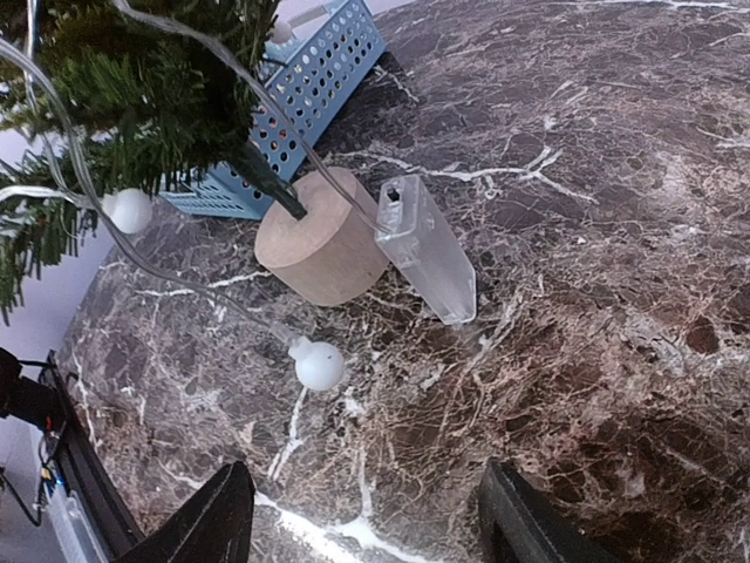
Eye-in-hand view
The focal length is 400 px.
- the white bulb near (x=129, y=208) left-right offset: left: 3 inches
- Euclidean distance to the blue basket near (x=326, y=67) from fingertips: 15 inches
- the white bulb near (x=129, y=208) up/down from approach axis (gripper frame): up: 2 inches
- fingertip plane to the white bulb near (x=129, y=208): 2 inches
